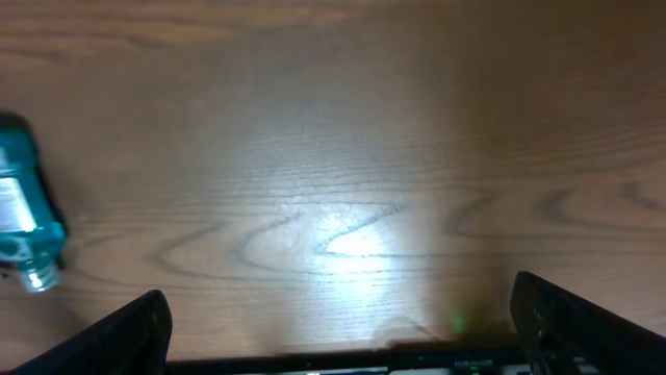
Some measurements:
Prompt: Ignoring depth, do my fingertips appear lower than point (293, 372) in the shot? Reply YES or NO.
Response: NO

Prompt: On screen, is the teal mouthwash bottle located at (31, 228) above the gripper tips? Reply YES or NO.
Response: YES

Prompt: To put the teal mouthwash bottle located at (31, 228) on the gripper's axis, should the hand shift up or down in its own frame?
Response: down

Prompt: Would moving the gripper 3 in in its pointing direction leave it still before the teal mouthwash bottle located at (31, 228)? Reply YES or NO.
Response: YES

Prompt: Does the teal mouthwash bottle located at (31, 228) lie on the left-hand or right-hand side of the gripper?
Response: left

